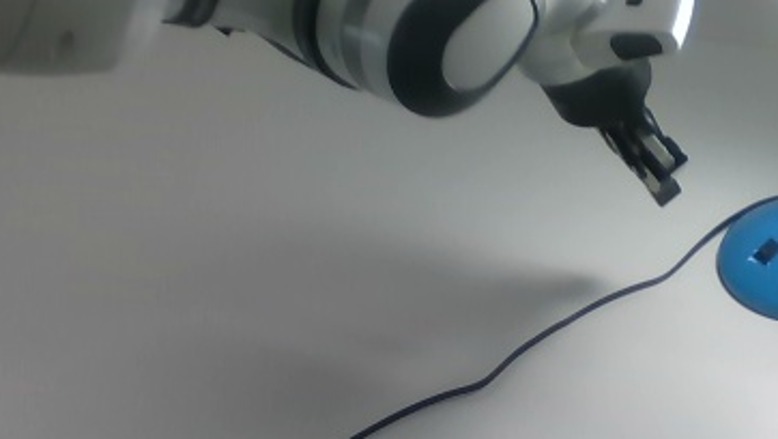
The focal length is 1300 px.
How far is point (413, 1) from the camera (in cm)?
73.3
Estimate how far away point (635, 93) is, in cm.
88.2
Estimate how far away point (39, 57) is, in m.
0.58
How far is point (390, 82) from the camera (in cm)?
74.4
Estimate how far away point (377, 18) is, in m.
0.74
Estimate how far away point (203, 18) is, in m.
0.77
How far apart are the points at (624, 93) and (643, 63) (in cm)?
2.7
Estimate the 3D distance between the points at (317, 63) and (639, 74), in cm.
21.8
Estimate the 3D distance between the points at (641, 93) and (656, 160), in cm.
5.1
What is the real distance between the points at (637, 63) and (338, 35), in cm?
21.5
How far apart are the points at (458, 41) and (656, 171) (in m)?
0.22
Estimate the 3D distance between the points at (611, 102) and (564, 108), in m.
0.03
